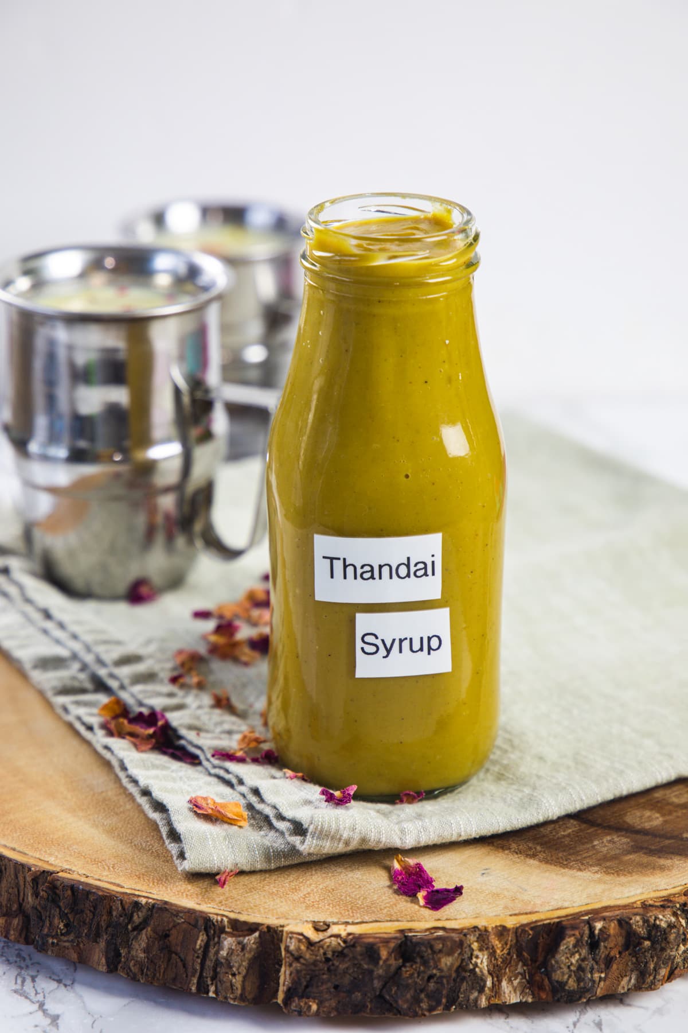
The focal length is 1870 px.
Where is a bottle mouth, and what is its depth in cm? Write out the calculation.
Position in the image: (390, 237)
Opposite edges: (303, 237), (477, 239)
Span in pixels = sqrt((477 - 303)**2 + (239 - 237)**2) = 174 px
Real span ~ 4.7 cm
Depth = focal length * real span / span in pixels = 1870 * 4.7 / 174 = 50.5 cm
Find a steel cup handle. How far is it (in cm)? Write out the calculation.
Position in the image: (205, 493)
Opposite edges: (220, 557), (222, 385)
Span in pixels = sqrt((222 - 220)**2 + (557 - 385)**2) = 172 px
Real span ~ 6.2 cm
Depth = focal length * real span / span in pixels = 1870 * 6.2 / 172 = 67.4 cm
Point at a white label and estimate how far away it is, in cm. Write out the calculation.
Position in the image: (378, 568)
Opposite edges: (315, 569), (441, 567)
Span in pixels = sqrt((441 - 315)**2 + (569 - 567)**2) = 126 px
Real span ~ 3.5 cm
Depth = focal length * real span / span in pixels = 1870 * 3.5 / 126 = 51.9 cm
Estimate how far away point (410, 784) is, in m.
0.538
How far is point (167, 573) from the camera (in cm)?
68.6
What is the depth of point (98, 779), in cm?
55.3
